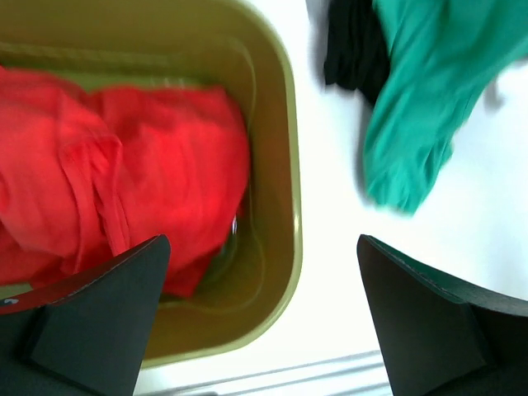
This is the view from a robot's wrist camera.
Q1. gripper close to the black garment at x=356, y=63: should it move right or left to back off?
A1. left

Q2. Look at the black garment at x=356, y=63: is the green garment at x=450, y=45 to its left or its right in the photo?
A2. right

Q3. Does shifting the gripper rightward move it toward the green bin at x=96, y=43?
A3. no

